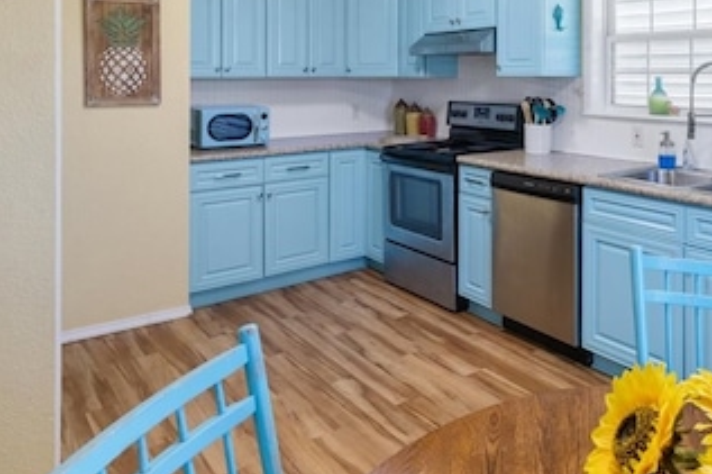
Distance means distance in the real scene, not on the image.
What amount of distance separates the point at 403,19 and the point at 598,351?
8.88 ft

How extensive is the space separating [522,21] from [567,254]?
137cm

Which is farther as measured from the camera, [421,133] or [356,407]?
[421,133]

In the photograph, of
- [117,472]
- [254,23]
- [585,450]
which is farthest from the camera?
[254,23]

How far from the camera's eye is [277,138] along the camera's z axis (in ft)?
16.3

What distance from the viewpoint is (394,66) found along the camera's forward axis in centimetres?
473

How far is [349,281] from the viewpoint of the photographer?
15.2ft

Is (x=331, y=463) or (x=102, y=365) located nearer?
(x=331, y=463)

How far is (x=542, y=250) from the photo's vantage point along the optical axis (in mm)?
3281

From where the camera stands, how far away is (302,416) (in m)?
2.91

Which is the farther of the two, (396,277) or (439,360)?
(396,277)

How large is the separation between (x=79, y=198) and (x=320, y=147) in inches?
54.9

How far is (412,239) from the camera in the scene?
427 centimetres

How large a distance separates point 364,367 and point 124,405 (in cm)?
101

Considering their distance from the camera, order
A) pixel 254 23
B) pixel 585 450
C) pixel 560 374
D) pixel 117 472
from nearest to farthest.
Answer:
pixel 585 450, pixel 117 472, pixel 560 374, pixel 254 23

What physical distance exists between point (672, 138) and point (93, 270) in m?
3.07

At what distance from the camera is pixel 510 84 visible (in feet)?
14.0

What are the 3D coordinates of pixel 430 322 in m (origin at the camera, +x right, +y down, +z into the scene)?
(0.43, 0.46, 3.86)

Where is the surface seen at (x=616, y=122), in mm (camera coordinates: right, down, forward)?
(1426, -620, 3526)

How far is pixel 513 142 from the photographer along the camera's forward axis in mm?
4204

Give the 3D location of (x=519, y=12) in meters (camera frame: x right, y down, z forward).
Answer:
(0.92, -1.26, 3.63)

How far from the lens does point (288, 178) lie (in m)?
4.39

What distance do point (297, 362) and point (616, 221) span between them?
1629 millimetres
